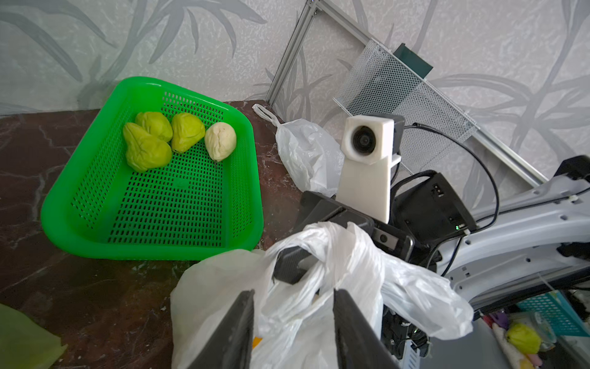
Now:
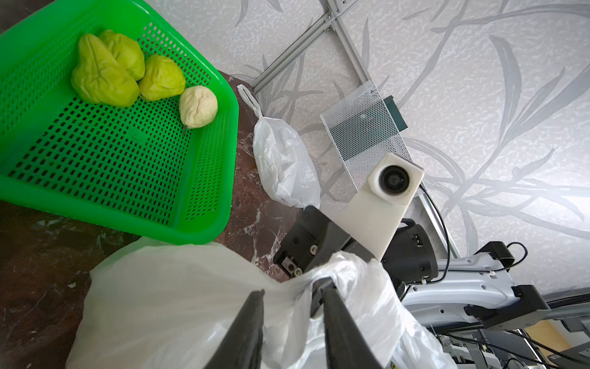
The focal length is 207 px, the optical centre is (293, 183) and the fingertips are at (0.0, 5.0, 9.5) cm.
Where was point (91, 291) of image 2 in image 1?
[171, 309]
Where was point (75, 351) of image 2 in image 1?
[174, 354]
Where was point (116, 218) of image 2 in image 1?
[179, 251]
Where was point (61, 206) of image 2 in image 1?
[142, 253]
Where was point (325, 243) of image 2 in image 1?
[306, 220]
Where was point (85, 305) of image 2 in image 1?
[172, 320]
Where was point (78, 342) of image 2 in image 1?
[175, 348]
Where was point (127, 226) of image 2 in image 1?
[189, 255]
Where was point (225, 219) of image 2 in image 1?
[260, 227]
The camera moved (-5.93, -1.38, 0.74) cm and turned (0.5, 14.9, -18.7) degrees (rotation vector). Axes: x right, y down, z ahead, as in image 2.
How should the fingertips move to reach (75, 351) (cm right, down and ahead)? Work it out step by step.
In image 1: (174, 354)
Lens distortion: small, but non-square pixels can throw off triangulation
Depth by eye: about 19.8 cm
Right of the camera: about -21.0 cm
Down from the camera: about 15.1 cm
From the fingertips = (right, down, depth) - fingertips = (-21.0, 15.1, 19.8) - (0.0, 5.0, 9.5) = (-21.0, 10.1, 10.3) cm
Would closing now pinch that exact spot? no
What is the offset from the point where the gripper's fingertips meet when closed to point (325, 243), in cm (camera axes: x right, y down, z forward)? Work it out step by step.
In image 1: (306, 220)
Lens distortion: small
Corrected for the turn = (306, 220) rotated by (-0.5, -14.9, 18.7) degrees = (239, 216)
Parallax in x = 239 - 325 = -86 px
Pixels from centre = 239 - 293 = -54 px
Depth = (focal length * move right - pixels from centre * move ahead) / parallax = (207 * (-5.93) - (-54) * 0.74) / (-86) = (-1227.51 - (-39.96)) / (-86) = -1187.55 / (-86) = 13.8 cm
Right of the camera: about 2.1 cm
Down from the camera: about 3.8 cm
From the fingertips = (right, down, depth) - fingertips = (2.1, 3.8, 13.8) - (0.0, 5.0, 9.5) = (2.1, -1.2, 4.3) cm
Would closing now pinch that exact spot? no
